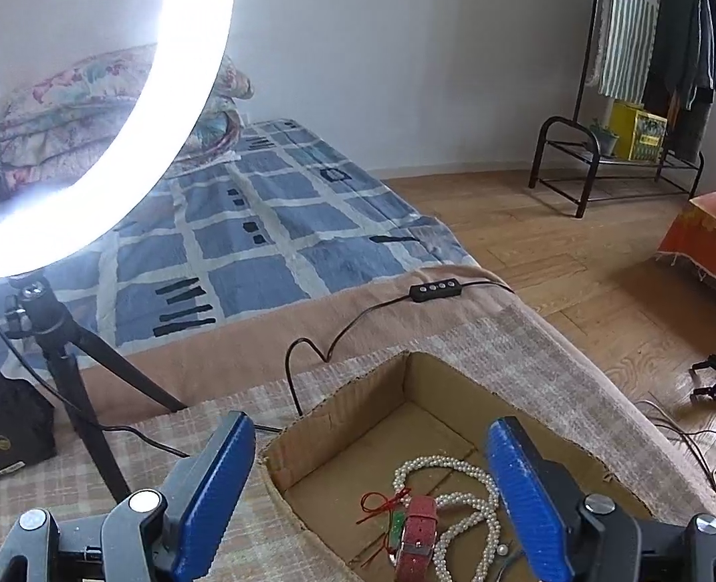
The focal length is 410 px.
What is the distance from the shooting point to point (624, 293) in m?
1.124

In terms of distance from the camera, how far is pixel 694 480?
268 mm

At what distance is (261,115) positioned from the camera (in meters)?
1.359

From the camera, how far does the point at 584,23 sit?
1.590 metres

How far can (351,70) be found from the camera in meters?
1.389

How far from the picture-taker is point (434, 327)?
0.462 metres

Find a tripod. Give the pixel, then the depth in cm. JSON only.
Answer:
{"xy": [65, 371], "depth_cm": 22.0}

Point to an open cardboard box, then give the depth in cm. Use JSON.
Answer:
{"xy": [339, 394], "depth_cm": 30.7}

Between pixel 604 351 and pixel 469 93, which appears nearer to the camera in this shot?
pixel 604 351

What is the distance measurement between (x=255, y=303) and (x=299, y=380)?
15.9 cm

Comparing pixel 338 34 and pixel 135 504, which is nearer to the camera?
pixel 135 504

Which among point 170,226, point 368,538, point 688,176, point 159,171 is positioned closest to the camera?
point 159,171

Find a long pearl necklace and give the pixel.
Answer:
(466,521)

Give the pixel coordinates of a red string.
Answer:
[380, 504]

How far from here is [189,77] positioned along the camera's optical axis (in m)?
0.159

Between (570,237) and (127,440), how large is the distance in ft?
5.008

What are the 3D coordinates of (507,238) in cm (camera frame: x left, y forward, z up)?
(-51.4, 135.6, 18.5)

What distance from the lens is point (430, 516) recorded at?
8.92 inches

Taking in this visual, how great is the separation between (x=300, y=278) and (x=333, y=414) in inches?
10.93

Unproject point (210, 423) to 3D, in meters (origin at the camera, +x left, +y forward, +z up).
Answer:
(0.134, 0.341, -0.118)

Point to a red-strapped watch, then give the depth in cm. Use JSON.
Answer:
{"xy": [420, 538], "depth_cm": 21.3}

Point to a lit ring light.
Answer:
(31, 80)

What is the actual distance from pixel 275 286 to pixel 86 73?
67.6 centimetres
